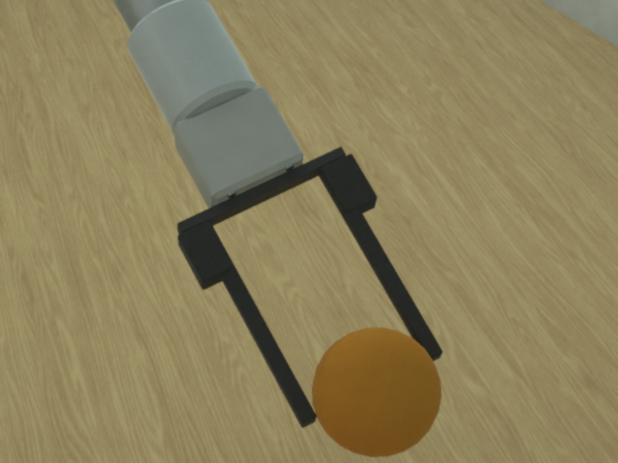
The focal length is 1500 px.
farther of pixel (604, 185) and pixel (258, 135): pixel (604, 185)
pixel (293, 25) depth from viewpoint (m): 3.84
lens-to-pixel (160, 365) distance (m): 2.55
